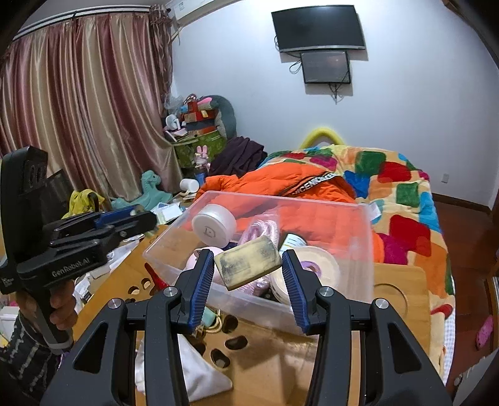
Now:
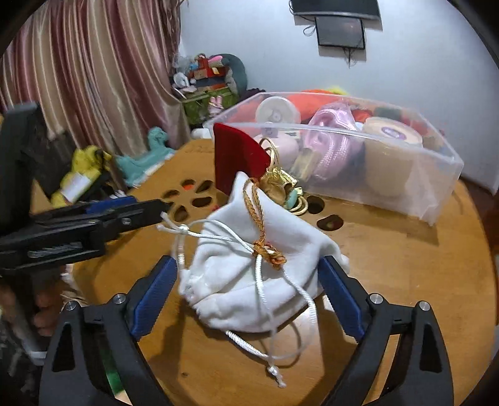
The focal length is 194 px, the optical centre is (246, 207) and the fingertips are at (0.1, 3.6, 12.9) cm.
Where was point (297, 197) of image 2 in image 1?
[215, 317]
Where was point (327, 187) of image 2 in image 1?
[243, 310]
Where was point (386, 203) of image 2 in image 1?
[294, 330]
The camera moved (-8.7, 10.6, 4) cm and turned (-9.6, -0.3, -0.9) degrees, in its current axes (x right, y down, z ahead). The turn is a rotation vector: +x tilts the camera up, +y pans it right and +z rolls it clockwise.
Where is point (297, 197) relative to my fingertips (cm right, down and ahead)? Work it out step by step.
Same point in image 1: (215, 317)
Lens distortion: too large to triangulate
Depth ≈ 18.2 cm
Right of the camera = (x - centre x) · depth / focal length = (297 - 246) · 18.2 / 194 = 4.8 cm
Down from the camera = (y - centre y) · depth / focal length = (197 - 207) · 18.2 / 194 = -0.9 cm
From the fingertips = (right, down, depth) - fingertips = (4.8, -0.9, 18.2) - (0.1, 3.6, 12.9) = (4.7, -4.5, 5.3) cm
Between the fingers? no
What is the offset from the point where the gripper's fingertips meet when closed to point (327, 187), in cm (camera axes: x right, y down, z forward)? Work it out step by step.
Same point in image 1: (243, 310)
Lens distortion: too large to triangulate
Depth ≈ 17.7 cm
Right of the camera ≈ 7.9 cm
Down from the camera ≈ -1.9 cm
From the fingertips = (right, down, depth) - fingertips = (7.9, -1.9, 17.7) - (0.1, 3.6, 12.9) = (7.8, -5.5, 4.8) cm
Between the fingers? no
